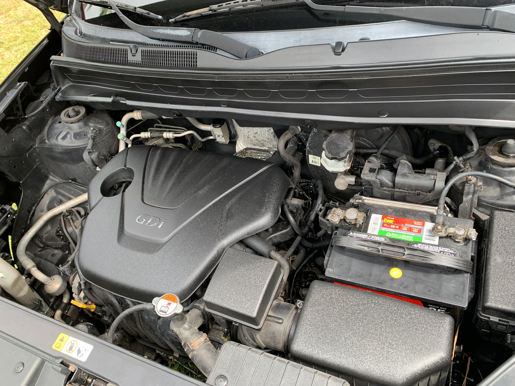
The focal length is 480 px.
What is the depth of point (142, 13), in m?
1.058
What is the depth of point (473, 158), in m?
0.866
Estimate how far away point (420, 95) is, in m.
0.813
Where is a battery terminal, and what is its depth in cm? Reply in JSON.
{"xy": [345, 216], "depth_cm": 86.4}
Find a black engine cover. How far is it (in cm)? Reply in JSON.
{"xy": [173, 217], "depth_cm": 90.7}
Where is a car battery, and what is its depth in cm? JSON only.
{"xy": [400, 253], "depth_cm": 79.0}
